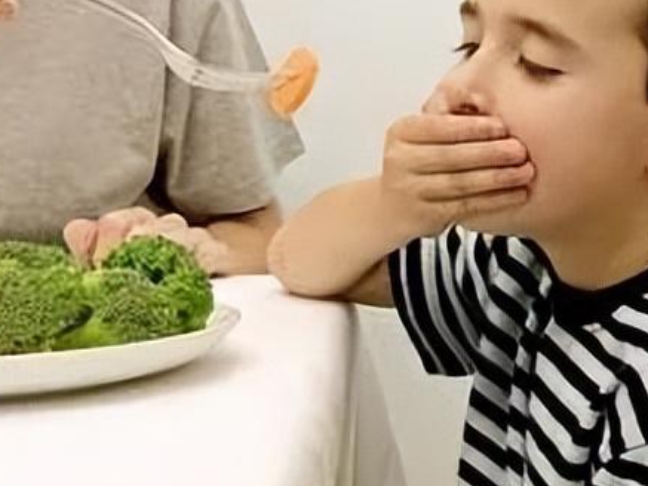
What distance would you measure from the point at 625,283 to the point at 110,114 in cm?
50

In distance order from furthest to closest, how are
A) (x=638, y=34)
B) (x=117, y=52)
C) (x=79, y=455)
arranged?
(x=117, y=52) > (x=638, y=34) > (x=79, y=455)

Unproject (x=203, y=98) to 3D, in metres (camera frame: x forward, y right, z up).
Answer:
(1.27, -0.10, 0.12)

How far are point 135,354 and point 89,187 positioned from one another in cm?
49

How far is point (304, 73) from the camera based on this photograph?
970 millimetres

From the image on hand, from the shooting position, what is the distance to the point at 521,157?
887 millimetres

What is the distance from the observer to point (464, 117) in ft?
2.95

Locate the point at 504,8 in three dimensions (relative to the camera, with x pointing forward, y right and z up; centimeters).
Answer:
(89, 10, 13)

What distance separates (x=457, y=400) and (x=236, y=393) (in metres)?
0.79

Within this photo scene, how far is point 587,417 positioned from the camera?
2.81ft

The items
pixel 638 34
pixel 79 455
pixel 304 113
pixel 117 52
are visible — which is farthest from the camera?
pixel 304 113

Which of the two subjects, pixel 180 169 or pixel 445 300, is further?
pixel 180 169

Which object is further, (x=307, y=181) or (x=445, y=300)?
(x=307, y=181)

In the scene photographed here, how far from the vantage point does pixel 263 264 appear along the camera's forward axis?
3.86ft

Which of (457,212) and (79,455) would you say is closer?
(79,455)

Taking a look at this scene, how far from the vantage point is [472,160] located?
2.93 ft

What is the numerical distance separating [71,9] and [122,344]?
51 centimetres

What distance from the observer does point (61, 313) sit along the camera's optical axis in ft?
2.54

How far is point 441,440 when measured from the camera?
155cm

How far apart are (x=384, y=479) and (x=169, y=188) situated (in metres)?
0.31

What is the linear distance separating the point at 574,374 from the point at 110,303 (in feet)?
0.86

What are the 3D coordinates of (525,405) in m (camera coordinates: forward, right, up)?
(0.95, 0.12, -0.10)

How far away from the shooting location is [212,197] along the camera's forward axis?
128 centimetres
